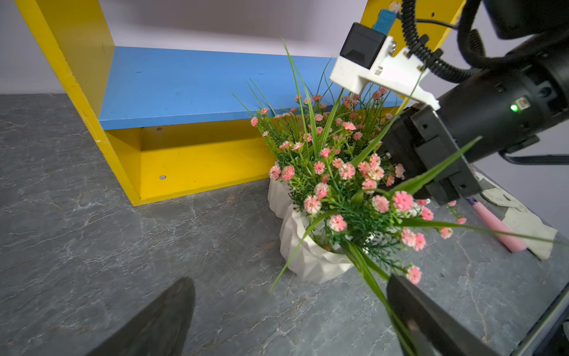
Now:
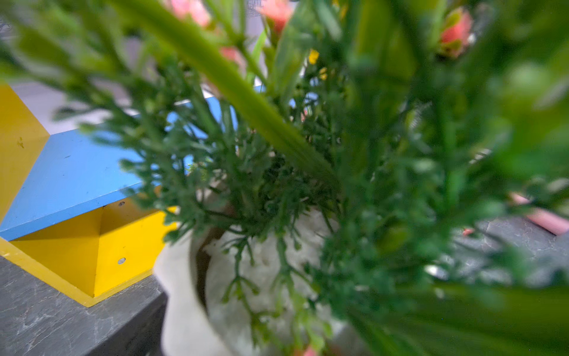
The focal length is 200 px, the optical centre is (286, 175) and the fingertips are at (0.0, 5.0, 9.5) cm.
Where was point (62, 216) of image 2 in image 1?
[143, 123]
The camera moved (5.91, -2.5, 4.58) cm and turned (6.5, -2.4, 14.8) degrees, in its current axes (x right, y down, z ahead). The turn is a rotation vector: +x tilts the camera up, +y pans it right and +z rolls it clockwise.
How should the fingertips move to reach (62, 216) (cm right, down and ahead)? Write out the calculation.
Match in image 1: (143, 123)
Lens distortion: small
Without the rotation = (143, 123) rotated by (-6.5, 2.4, -14.8) degrees = (152, 183)
Parallax in x = 152 - 62 = 90 px
Pixels from centre = 152 - 286 = -134 px
Depth = (focal length * move right - pixels from centre * move ahead) / parallax = (200 * 5.91 - (-134) * 4.58) / 90 = (1182 - (-613.72)) / 90 = 1795.72 / 90 = 20.0 cm
Right of the camera: about -22.6 cm
Down from the camera: about 3.9 cm
From the fingertips = (right, down, depth) - fingertips = (-22.6, 3.9, 20.0) - (0.0, 5.0, 9.5) = (-22.6, -1.1, 10.5) cm
Would the fingertips close on that exact spot? no
